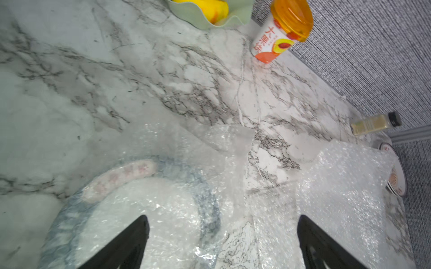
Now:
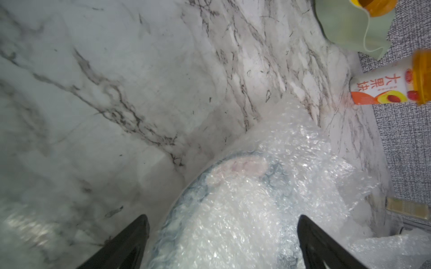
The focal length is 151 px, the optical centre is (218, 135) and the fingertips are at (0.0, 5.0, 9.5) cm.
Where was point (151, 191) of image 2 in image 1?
[43, 226]
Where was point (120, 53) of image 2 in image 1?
out of view
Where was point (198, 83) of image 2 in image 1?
[61, 131]
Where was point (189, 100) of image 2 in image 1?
[56, 147]
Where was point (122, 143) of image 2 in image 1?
[2, 204]
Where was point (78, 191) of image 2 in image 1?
out of view
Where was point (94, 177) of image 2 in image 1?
out of view
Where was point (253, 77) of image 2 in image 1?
[121, 100]
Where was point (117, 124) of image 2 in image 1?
out of view
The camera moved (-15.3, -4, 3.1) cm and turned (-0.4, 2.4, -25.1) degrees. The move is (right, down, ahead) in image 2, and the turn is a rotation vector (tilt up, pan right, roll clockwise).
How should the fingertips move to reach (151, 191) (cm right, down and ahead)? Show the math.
Same point in image 1: (43, 226)
Lens distortion: small
Without the rotation = (43, 226) rotated by (0.4, -2.4, 25.1) degrees = (4, 141)
Disparity in x = 4 - 151 = -147 px
Pixels from centre = 4 - 218 = -214 px
Depth = (focal length * move right - pixels from centre * move ahead) / disparity = (151 * (-15.3) - (-214) * 3.1) / (-147) = (-2310.3 - (-663.4)) / (-147) = -1646.9 / (-147) = 11.2 cm
Right of the camera: about -5.0 cm
Down from the camera: about 3.9 cm
From the fingertips = (right, down, depth) - fingertips = (-5.0, 3.9, 11.2) - (0.0, 5.0, 9.5) = (-5.0, -1.1, 1.7) cm
Between the fingers? no
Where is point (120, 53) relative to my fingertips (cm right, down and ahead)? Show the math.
Same point in image 1: out of view, so can't triangulate
Depth by eye: about 10.5 cm
Right of the camera: about -6.9 cm
Down from the camera: about -5.4 cm
From the fingertips = (right, down, depth) - fingertips = (-6.9, -5.4, 10.5) - (0.0, 5.0, 9.5) = (-6.9, -10.4, 1.0) cm
Between the fingers? no
